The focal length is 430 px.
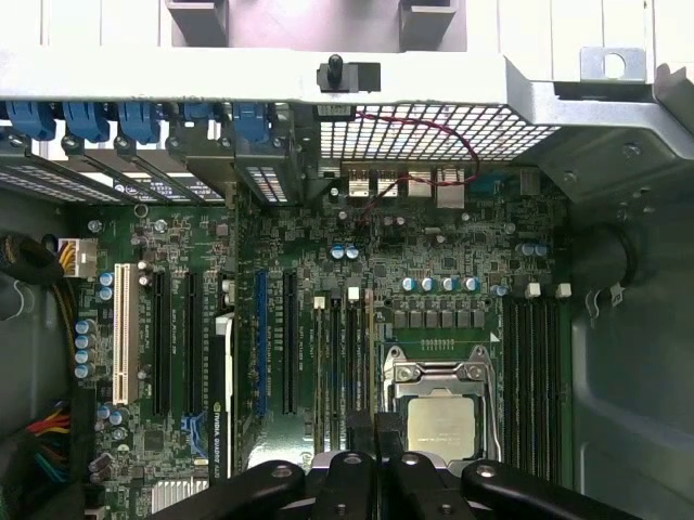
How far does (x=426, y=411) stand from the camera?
272 millimetres

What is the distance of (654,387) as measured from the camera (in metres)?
0.22

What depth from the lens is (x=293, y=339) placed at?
10.79 inches

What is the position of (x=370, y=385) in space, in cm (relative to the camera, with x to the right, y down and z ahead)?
(1.6, 7.5, 27.1)

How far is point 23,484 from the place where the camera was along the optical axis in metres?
0.22

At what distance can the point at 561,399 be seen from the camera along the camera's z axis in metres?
0.28

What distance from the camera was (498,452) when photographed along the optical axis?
27.7 centimetres

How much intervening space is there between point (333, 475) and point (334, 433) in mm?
175

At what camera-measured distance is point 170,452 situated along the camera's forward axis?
27.1cm

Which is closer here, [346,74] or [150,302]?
[346,74]

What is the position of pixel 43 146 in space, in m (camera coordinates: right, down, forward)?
(-0.120, -0.048, 0.169)

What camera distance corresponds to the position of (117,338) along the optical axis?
258 millimetres

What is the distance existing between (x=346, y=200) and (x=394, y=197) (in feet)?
0.10

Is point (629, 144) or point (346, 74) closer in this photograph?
point (346, 74)

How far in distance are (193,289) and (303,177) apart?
3.86 inches

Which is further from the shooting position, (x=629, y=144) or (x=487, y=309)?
(x=487, y=309)

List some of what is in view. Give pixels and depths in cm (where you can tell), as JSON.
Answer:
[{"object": "red wire", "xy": [436, 126]}, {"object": "processor", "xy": [440, 421], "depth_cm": 27.2}]

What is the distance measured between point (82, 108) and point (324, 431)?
8.59 inches
